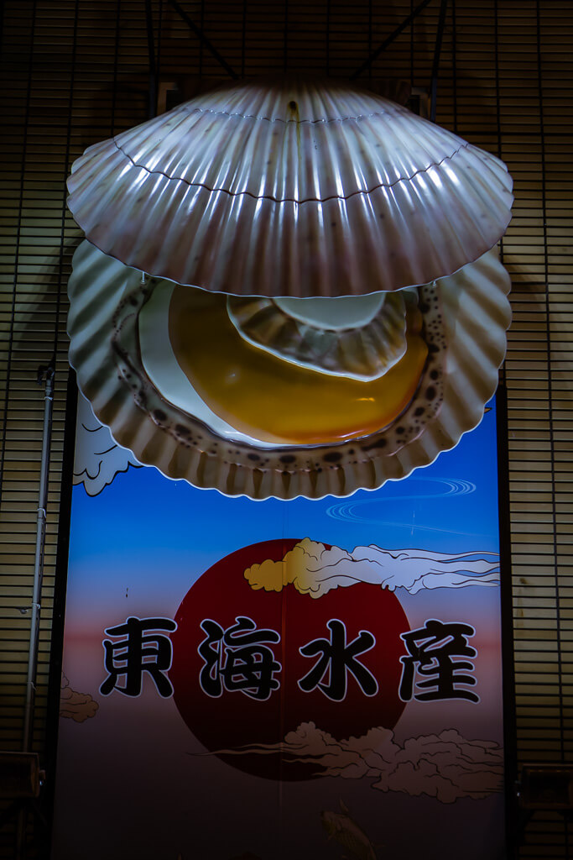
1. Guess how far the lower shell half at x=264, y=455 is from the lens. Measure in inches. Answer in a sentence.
From where the picture was taken, the lower shell half at x=264, y=455 is about 173.3 in away.
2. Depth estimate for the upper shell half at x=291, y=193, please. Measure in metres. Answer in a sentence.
The z-distance from the camera to the upper shell half at x=291, y=193 is 3.764 m.
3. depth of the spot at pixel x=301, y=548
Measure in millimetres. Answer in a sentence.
The spot at pixel x=301, y=548 appears at a camera distance of 5421 mm.
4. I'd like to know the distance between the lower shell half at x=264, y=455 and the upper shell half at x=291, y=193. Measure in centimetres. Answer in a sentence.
Taking depth into account, the lower shell half at x=264, y=455 and the upper shell half at x=291, y=193 are 124.9 cm apart.
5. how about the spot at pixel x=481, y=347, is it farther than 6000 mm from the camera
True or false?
False
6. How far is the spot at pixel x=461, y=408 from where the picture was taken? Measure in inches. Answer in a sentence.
From where the picture was taken, the spot at pixel x=461, y=408 is about 174.1 in away.
